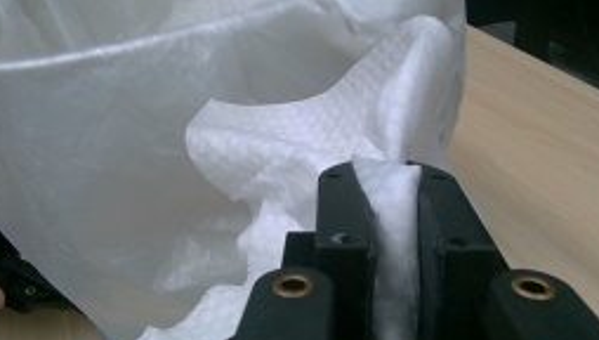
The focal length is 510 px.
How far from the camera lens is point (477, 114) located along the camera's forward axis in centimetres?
50.2

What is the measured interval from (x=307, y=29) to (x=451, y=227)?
0.271ft

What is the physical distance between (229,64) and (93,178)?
0.204ft

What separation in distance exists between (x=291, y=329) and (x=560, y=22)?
68.14 inches

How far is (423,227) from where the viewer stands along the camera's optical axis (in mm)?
84

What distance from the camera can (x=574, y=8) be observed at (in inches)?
59.37

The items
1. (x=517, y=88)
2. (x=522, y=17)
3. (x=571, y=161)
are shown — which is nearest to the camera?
(x=571, y=161)

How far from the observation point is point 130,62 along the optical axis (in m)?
0.142

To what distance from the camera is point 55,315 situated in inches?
15.25

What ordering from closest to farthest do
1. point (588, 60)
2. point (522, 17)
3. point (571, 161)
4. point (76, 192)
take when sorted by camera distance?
point (76, 192), point (571, 161), point (522, 17), point (588, 60)

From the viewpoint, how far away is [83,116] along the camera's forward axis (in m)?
0.148

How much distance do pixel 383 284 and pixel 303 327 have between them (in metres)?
0.025

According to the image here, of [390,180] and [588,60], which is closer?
[390,180]

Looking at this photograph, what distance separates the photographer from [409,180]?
3.71 inches

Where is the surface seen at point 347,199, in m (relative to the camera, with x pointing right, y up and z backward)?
(0.008, -0.005, -0.088)

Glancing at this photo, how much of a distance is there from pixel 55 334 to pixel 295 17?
0.331 meters

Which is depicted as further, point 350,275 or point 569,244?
point 569,244

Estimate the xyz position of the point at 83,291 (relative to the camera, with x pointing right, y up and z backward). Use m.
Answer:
(-0.081, -0.046, -0.199)

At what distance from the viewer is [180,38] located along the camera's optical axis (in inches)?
5.53

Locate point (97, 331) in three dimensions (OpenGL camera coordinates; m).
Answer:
(-0.142, -0.114, -0.371)

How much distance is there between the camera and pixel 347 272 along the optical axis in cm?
7.4

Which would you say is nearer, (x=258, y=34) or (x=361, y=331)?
(x=361, y=331)
